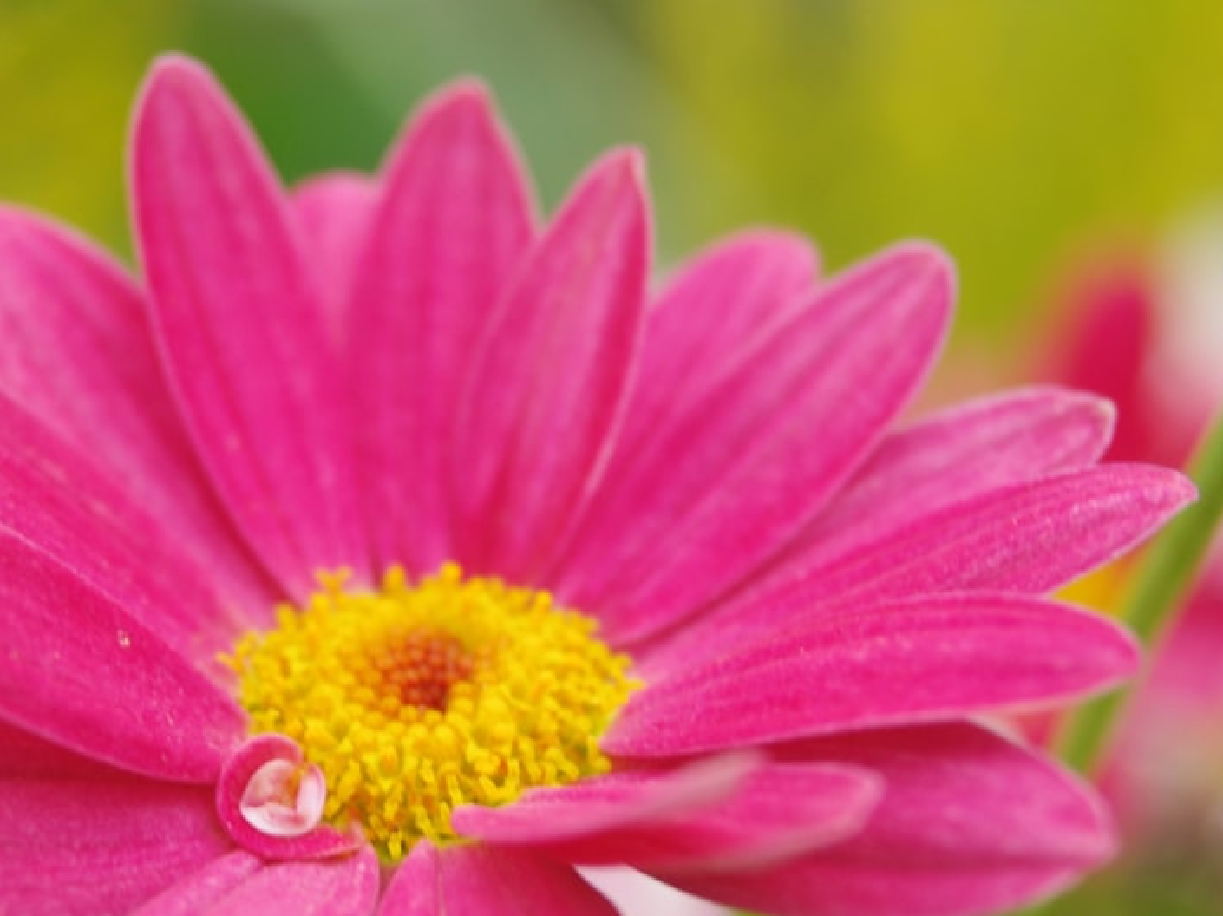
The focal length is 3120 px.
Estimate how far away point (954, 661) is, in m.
0.096
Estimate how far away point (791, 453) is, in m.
0.114
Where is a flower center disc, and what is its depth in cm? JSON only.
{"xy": [431, 696], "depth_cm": 11.7}
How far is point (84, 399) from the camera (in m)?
0.116
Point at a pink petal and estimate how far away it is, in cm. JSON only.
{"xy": [878, 672], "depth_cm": 9.8}
